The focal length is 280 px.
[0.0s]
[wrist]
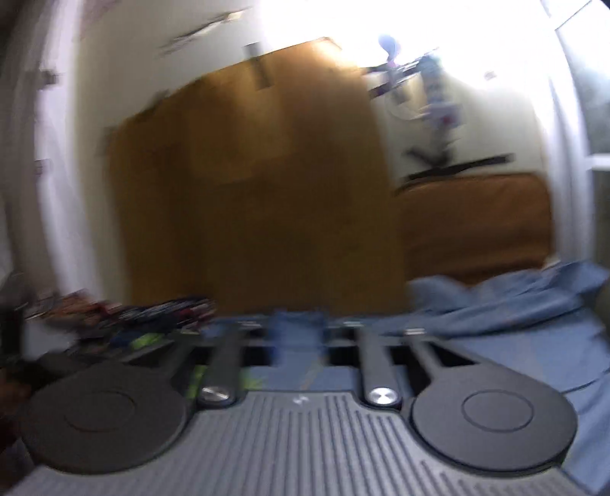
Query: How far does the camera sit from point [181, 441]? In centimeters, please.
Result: 4.2
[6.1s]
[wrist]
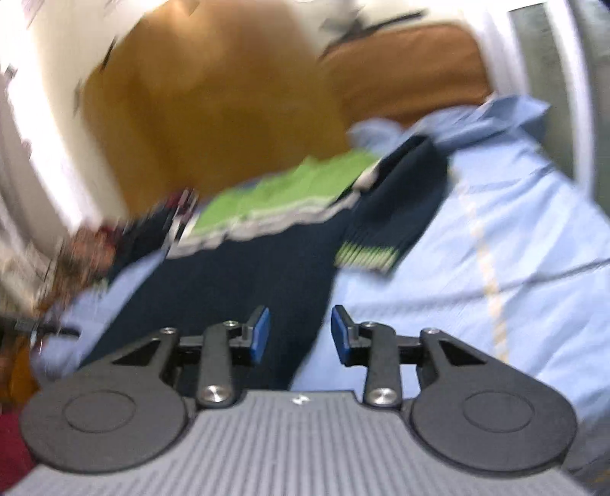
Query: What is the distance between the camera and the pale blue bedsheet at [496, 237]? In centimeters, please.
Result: 22.9
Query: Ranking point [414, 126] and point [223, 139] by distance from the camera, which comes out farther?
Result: point [223, 139]
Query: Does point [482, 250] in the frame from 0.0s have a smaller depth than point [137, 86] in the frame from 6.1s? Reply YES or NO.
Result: YES.
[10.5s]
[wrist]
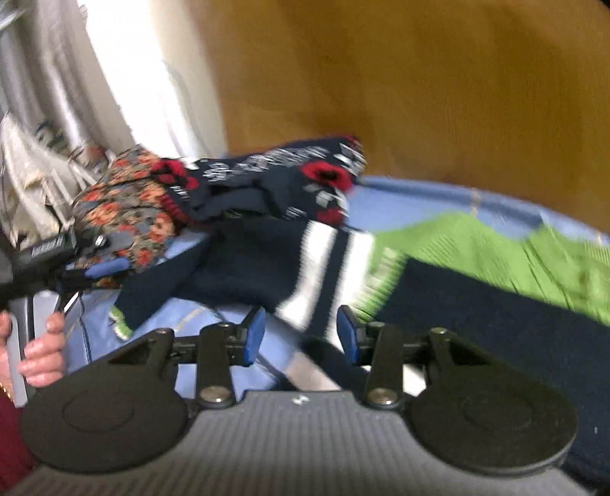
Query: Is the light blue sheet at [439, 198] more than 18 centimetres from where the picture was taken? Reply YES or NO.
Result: YES.
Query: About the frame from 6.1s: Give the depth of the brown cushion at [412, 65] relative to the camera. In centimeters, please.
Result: 42.1
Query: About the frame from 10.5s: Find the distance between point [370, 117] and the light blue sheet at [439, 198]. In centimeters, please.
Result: 15.1
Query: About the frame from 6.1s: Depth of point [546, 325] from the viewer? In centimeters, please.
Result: 14.6
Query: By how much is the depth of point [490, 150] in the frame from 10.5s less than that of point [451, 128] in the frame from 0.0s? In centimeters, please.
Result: 19.0
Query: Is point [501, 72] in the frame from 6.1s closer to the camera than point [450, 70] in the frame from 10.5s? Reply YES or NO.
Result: NO.
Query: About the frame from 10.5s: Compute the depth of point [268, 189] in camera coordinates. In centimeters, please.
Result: 36.5
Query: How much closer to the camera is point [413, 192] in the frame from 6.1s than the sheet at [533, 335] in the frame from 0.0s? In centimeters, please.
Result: 7.6
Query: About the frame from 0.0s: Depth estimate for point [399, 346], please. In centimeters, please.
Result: 8.3
